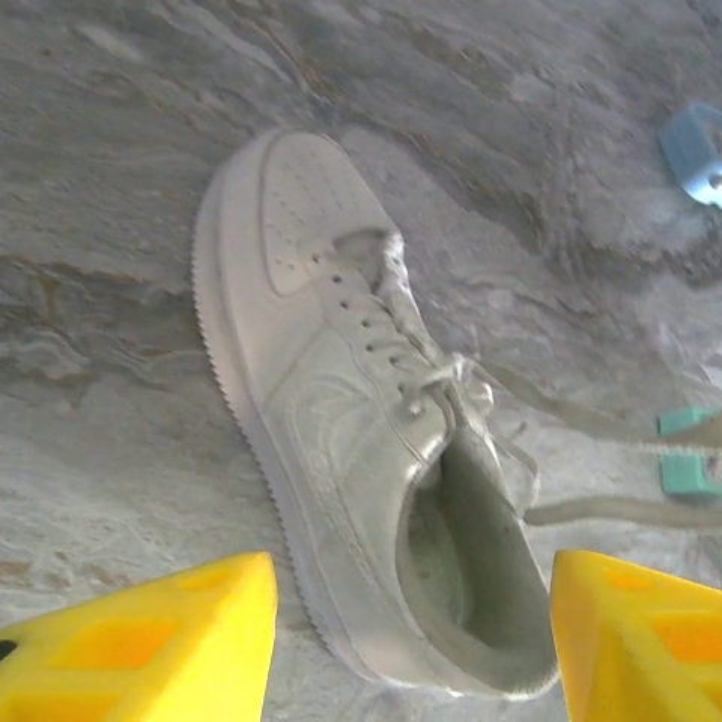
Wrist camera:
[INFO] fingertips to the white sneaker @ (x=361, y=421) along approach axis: 13.5 cm
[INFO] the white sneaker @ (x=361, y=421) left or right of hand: left
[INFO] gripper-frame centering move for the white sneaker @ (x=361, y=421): left: 2.0 cm, down: 5.2 cm
